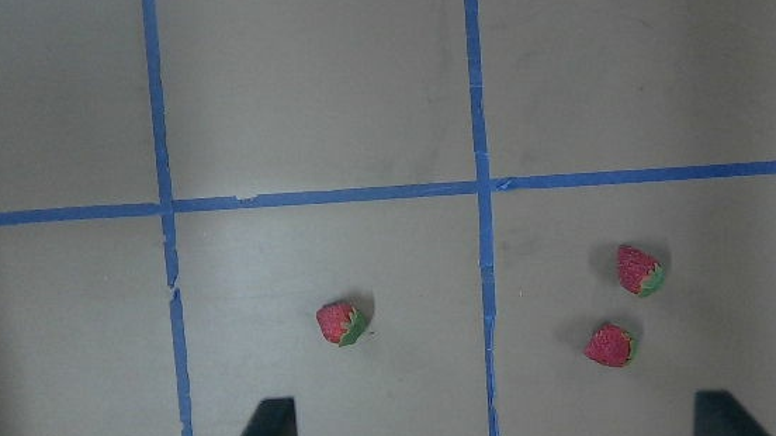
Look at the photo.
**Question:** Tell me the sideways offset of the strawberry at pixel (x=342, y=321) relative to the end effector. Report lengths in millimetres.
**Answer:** 89 mm left.

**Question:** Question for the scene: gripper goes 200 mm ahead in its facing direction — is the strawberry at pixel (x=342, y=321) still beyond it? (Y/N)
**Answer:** Y.

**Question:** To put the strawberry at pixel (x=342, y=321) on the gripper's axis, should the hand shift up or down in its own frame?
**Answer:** Down.

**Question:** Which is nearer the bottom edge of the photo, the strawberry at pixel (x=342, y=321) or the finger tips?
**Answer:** The finger tips.

